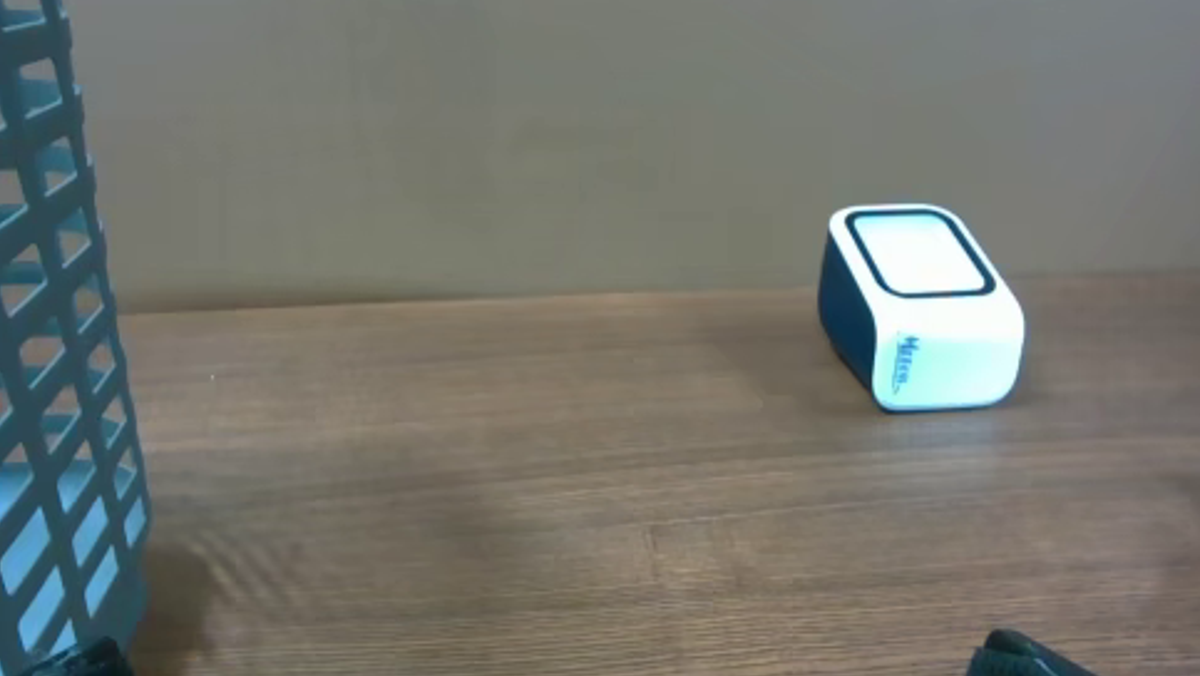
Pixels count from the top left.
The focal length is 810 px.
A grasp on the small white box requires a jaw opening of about 12 cm.
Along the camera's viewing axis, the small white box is 45 cm out.
